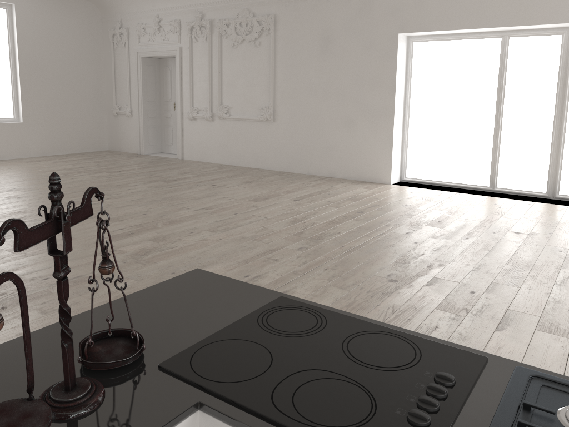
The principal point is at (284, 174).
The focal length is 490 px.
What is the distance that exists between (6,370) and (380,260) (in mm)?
3859

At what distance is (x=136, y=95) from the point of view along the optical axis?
12248mm

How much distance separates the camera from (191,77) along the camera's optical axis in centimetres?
1117

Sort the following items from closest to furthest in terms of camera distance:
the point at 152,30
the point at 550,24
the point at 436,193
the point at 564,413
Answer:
the point at 564,413, the point at 550,24, the point at 436,193, the point at 152,30

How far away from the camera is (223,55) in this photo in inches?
416

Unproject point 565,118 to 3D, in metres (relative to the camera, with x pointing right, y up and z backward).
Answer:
(4.25, 0.84, -7.42)

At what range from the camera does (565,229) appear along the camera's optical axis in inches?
230

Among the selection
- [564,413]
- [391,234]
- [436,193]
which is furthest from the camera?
[436,193]

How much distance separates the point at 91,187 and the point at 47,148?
1207 centimetres

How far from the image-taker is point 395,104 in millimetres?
8509

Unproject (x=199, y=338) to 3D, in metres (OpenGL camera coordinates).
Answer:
(-0.23, -0.43, -1.30)

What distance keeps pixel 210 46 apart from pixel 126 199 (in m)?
4.85

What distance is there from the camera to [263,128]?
1017 cm

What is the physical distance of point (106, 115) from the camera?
1313 cm

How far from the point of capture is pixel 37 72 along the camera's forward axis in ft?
37.7

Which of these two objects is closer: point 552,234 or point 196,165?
point 552,234

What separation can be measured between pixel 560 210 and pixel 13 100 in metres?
11.2

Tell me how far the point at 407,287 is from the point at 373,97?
17.3 feet

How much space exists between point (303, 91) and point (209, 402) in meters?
8.76

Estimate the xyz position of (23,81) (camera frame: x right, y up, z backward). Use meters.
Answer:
(-5.98, 2.12, -11.26)

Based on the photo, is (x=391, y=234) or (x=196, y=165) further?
(x=196, y=165)

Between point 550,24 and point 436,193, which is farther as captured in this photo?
point 436,193

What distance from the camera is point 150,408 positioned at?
1.00 m
